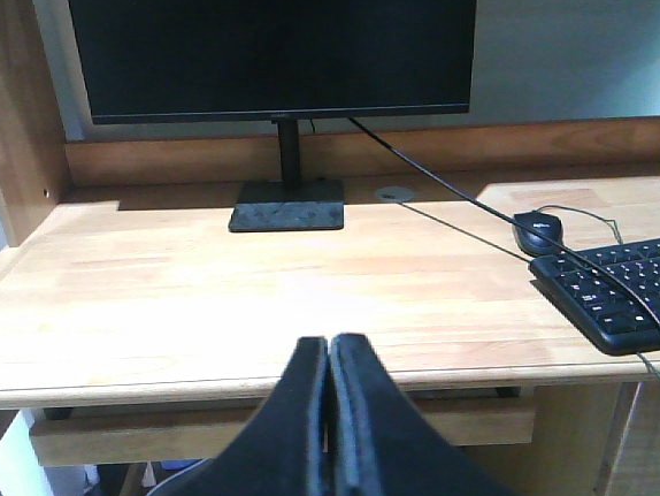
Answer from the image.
As far as I can tell, the point at (x=573, y=124) is 100.4cm from the camera.
Between the point at (x=2, y=314) and the point at (x=631, y=212), the one closer to the camera is the point at (x=2, y=314).
The camera's distance to the point at (x=504, y=338) comes out to 60.3cm.
The point at (x=217, y=345) appears at a camera distance of 60.9cm.
Relative to the camera, the point at (x=265, y=151) sits at a depth of 98.9cm.
The range from the camera to the point at (x=406, y=280) is 70.7cm.
The point at (x=2, y=314) and the point at (x=504, y=338) sit about 56.5cm from each other.
